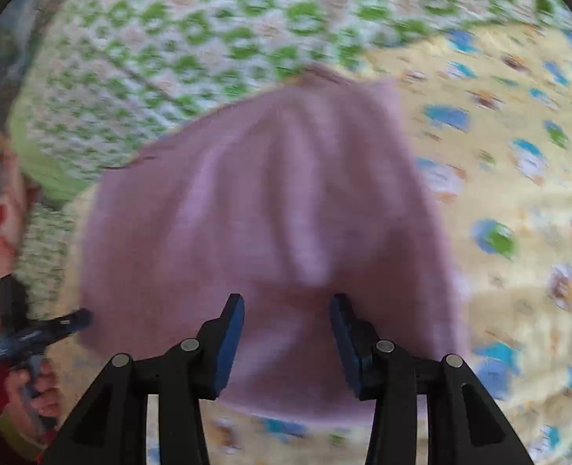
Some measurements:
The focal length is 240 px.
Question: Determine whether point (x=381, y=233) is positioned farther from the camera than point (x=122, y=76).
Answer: no

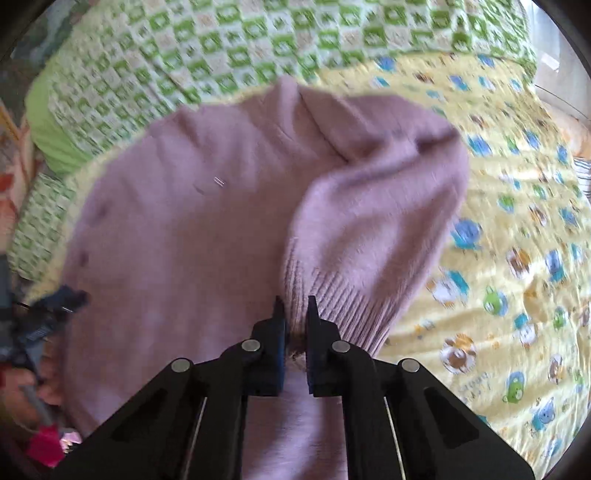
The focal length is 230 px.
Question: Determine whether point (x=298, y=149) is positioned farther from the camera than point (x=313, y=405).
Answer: yes

